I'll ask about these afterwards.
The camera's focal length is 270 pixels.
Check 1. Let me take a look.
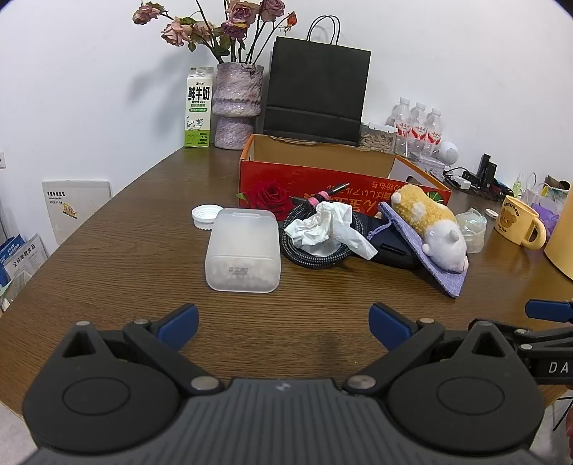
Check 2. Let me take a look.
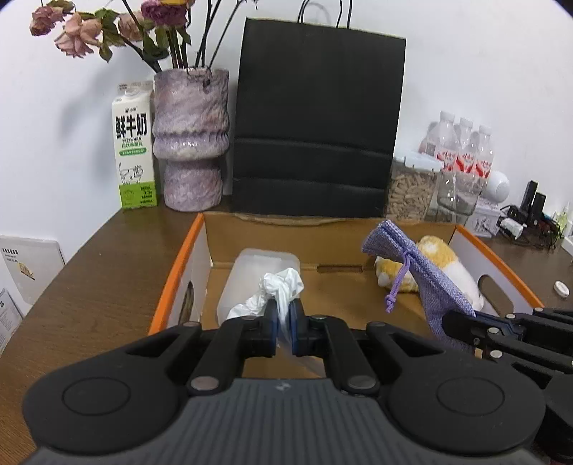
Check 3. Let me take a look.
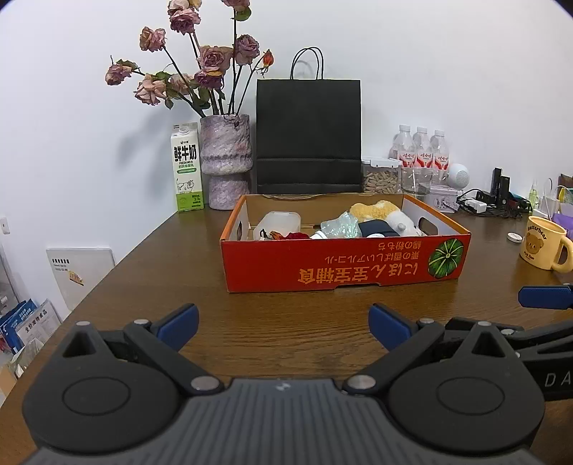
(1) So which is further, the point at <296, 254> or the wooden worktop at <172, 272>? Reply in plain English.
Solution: Of the point at <296, 254> and the wooden worktop at <172, 272>, the camera is farther from the wooden worktop at <172, 272>.
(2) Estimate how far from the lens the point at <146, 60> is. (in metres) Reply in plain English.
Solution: Measured from the camera, the point at <146, 60> is 0.614 m away.
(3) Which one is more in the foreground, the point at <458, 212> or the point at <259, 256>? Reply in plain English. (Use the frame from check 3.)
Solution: Of the point at <259, 256> and the point at <458, 212>, the one nearer the lens is the point at <259, 256>.
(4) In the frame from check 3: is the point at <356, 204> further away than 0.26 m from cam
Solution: Yes
